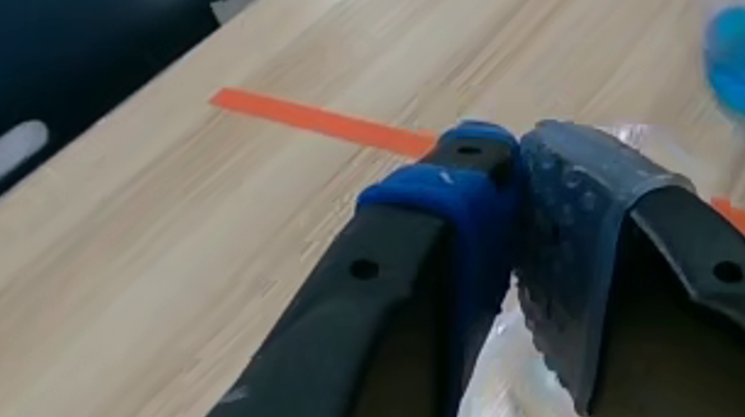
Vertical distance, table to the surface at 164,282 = 0.0cm
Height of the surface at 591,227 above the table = 24.9cm
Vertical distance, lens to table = 31.9cm
